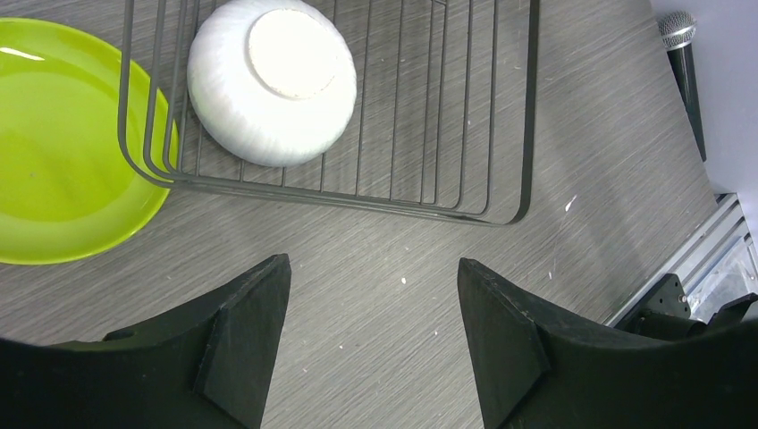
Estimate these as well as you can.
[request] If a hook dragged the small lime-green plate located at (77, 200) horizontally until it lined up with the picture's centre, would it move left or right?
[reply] right
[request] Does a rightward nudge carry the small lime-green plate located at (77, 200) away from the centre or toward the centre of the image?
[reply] toward the centre
